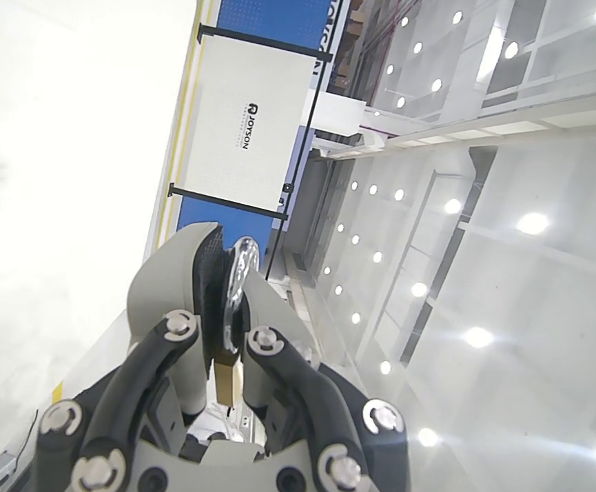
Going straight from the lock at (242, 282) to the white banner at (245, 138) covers 3.39 metres.
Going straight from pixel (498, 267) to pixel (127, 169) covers 4.46 metres.
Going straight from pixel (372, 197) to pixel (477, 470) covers 4.46 metres.
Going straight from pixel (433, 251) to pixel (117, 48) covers 5.24 metres.
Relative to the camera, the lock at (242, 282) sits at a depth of 0.11 metres.
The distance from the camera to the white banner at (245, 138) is 3.28 metres.
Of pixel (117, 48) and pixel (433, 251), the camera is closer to pixel (117, 48).
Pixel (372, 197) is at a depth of 6.65 metres.
